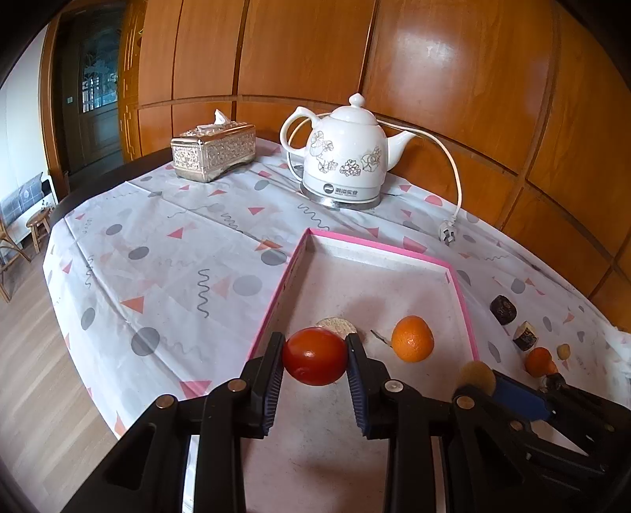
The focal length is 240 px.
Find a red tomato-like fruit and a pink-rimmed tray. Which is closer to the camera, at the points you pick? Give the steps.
Red tomato-like fruit: pixel (314, 356), depth: about 10.1 cm
Pink-rimmed tray: pixel (379, 247), depth: about 28.1 cm
Depths: 10.1 < 28.1
Answer: red tomato-like fruit
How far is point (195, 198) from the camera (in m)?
0.38
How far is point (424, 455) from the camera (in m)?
0.05
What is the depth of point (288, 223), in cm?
33.9
